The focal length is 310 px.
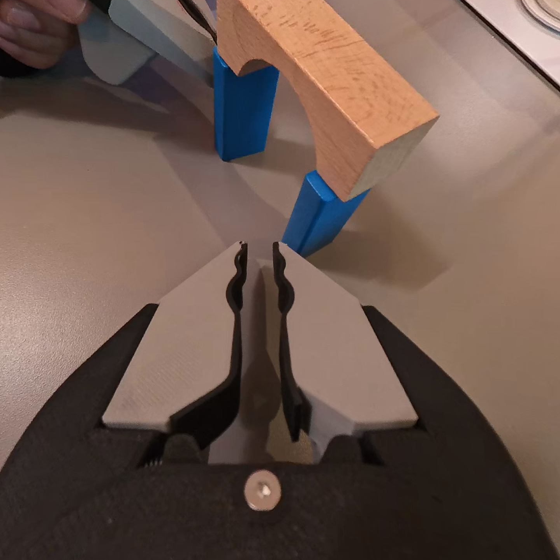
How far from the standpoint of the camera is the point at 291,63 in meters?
0.104

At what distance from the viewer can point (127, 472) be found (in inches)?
2.14

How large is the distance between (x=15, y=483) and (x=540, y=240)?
0.885 ft

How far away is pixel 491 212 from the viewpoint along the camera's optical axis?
212mm

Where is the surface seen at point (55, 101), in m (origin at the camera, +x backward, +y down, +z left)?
(-0.185, -0.111, 0.141)

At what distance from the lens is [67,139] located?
17.7 centimetres

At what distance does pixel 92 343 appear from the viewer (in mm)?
143

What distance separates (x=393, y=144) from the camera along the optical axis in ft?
0.328

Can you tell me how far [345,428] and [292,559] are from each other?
2.6 cm

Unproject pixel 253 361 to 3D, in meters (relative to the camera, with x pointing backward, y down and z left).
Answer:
(-0.153, 0.040, 0.014)

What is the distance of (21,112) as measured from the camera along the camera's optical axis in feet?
0.585

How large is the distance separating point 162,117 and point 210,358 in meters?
0.180

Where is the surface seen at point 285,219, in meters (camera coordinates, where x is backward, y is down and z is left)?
(-0.184, -0.036, -0.002)

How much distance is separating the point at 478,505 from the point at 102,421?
2.73 inches

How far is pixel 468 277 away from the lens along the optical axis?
19.2cm

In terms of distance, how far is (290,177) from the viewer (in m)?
0.195

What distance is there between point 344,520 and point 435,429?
0.093 feet

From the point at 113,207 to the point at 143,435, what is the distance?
14.5 centimetres
